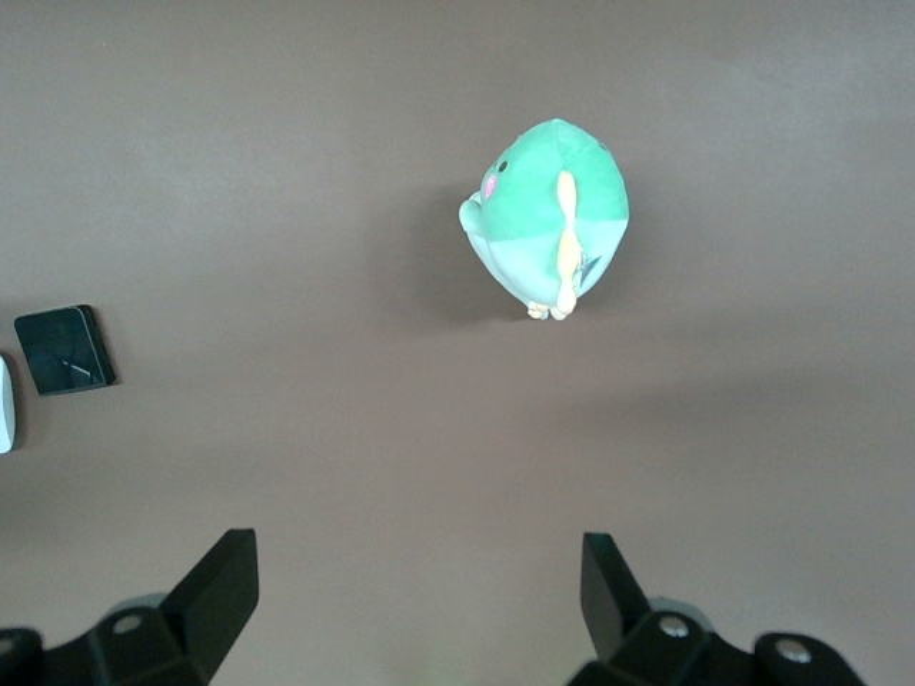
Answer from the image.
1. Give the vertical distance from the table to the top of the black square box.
0.6 inches
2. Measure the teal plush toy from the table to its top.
7.2 inches
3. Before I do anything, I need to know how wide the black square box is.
3.1 inches
